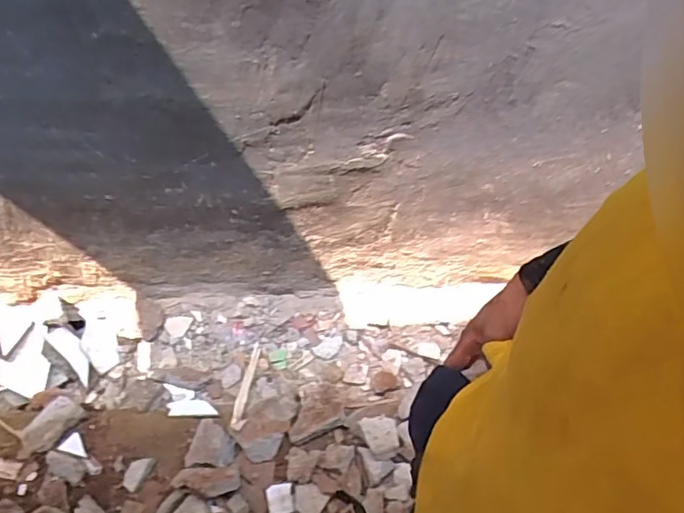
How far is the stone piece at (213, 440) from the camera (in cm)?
138.3
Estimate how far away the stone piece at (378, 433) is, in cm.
137.5
